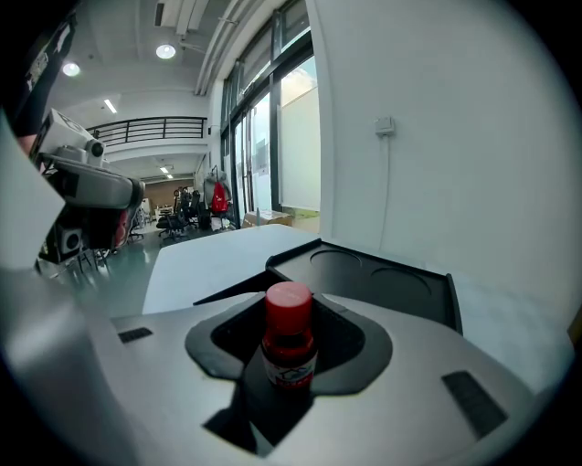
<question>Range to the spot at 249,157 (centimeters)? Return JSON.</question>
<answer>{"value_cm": 210.8}</answer>
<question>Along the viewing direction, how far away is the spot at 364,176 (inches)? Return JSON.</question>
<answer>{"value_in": 24.0}</answer>
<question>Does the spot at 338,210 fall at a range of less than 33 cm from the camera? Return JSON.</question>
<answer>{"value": false}</answer>
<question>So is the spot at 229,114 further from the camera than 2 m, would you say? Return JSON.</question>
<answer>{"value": true}</answer>
